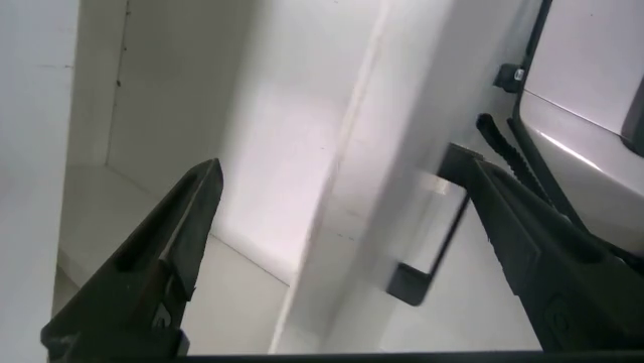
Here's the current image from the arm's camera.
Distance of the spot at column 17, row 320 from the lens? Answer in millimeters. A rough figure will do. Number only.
170
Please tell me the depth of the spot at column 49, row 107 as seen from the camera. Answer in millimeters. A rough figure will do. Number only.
147
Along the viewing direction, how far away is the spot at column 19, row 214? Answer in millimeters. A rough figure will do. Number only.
153
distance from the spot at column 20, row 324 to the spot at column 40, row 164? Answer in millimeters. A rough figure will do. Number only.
89
